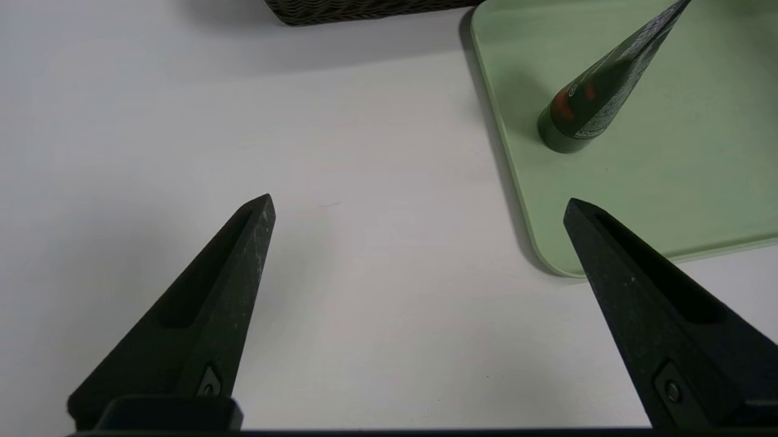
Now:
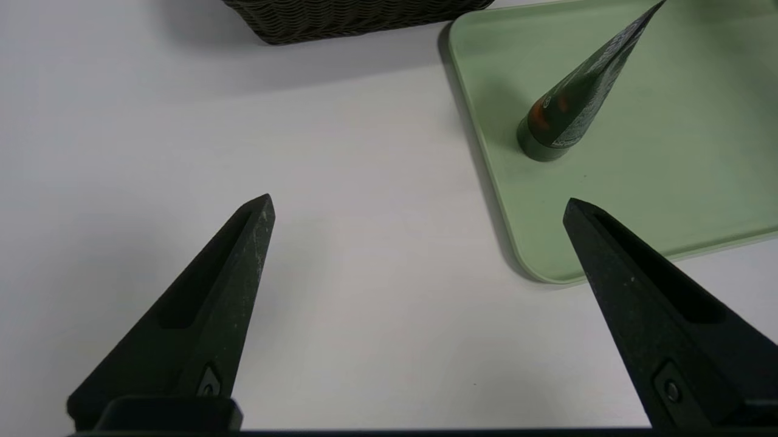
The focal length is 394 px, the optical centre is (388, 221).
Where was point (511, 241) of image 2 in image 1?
[529, 233]
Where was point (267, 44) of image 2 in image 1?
[285, 25]
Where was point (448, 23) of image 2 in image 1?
[471, 9]
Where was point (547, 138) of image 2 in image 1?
[570, 128]
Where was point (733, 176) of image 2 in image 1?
[765, 174]
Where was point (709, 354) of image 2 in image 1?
on the gripper
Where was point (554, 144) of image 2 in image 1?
[577, 135]
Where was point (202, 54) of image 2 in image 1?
[219, 34]
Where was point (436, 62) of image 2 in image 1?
[457, 48]
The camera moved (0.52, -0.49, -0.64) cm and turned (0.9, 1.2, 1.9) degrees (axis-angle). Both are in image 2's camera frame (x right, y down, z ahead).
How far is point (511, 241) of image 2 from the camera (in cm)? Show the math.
In image 1: (529, 233)
Lens distortion: small
Corrected for the turn = (529, 233) rotated by (-0.9, -1.2, -1.9) degrees = (520, 235)
Parallax in x = 520 - 511 = 9 px, too small to triangulate
Estimated depth ≈ 31.6 cm
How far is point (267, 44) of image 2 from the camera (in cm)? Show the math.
In image 1: (285, 25)
Lens distortion: small
Corrected for the turn = (285, 25) rotated by (-0.9, -1.2, -1.9) degrees = (271, 35)
Parallax in y = 35 - 44 = -9 px, too small to triangulate
Estimated depth ≈ 36.3 cm
